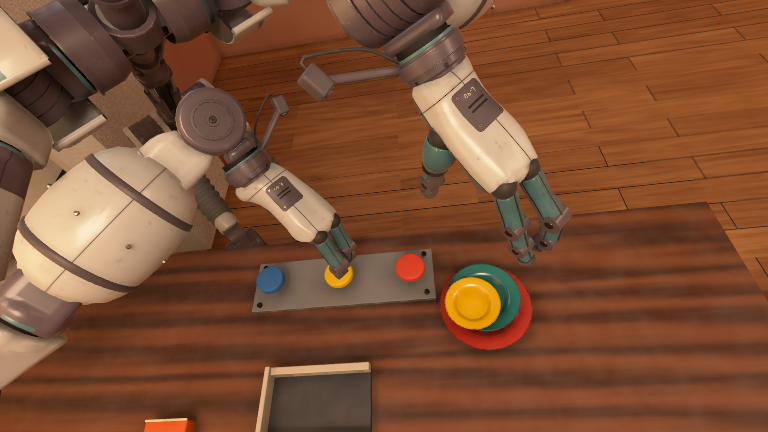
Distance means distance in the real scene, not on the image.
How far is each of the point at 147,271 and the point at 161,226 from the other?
6.2cm

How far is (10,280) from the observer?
404 millimetres

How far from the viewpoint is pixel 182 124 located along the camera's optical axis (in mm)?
455

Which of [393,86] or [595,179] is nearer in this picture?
[595,179]

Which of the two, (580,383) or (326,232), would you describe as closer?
(326,232)

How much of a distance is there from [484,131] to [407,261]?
0.388m

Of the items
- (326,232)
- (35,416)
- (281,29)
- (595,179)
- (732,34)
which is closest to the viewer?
(326,232)

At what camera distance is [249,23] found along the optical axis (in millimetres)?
770

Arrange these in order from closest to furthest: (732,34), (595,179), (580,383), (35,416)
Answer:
(580,383), (35,416), (595,179), (732,34)

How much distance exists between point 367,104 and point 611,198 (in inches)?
51.06

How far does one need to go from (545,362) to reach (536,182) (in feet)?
1.233

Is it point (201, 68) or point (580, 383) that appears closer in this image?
point (580, 383)

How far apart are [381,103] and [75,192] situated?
187.3 centimetres

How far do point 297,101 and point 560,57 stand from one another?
4.913 feet

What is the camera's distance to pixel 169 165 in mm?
457

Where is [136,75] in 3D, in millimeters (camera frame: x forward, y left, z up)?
(852, 543, 308)

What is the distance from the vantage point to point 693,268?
643 millimetres

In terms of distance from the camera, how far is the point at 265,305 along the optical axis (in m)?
0.720

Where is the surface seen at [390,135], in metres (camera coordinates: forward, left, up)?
(1.997, -0.033, 0.414)

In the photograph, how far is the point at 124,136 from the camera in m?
1.247

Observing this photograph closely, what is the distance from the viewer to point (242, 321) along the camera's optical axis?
720 mm

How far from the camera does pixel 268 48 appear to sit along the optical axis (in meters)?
2.652

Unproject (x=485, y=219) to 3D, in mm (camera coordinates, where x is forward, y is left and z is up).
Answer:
(1623, -424, -15)
